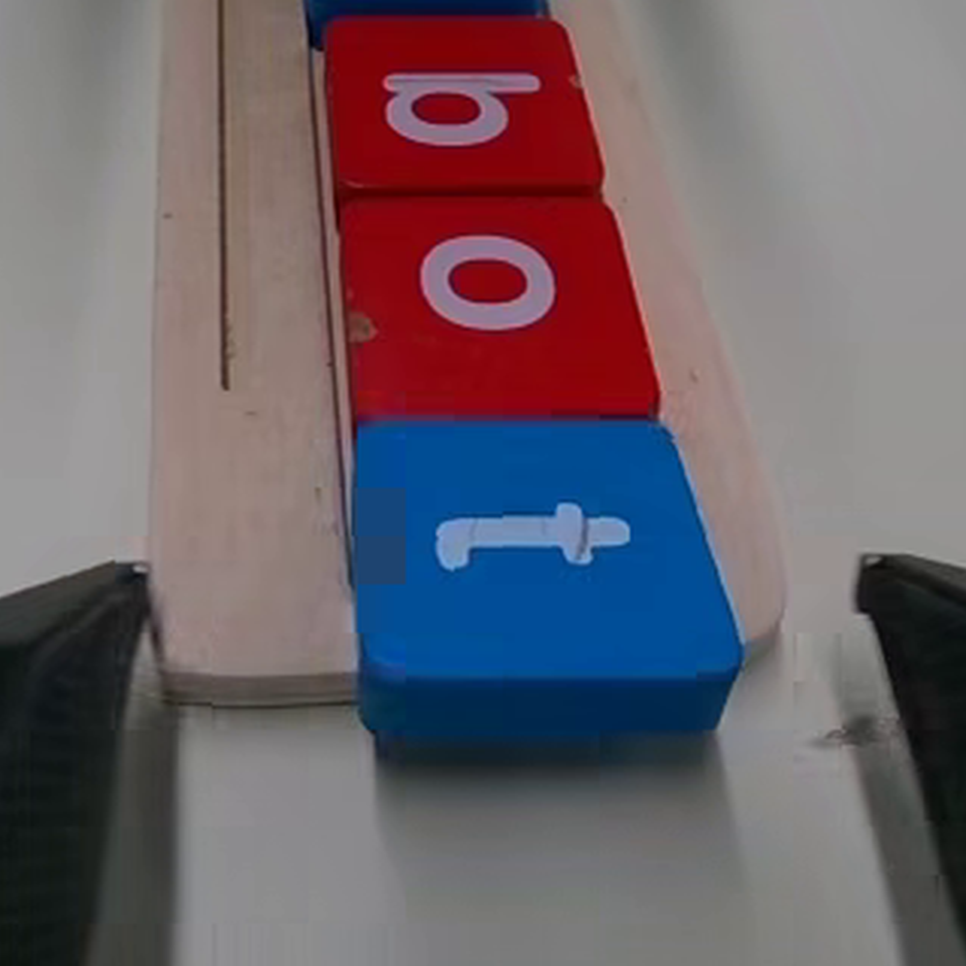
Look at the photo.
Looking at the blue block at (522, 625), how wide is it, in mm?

roughly 31 mm

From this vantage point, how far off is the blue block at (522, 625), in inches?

roughly 3.8 in

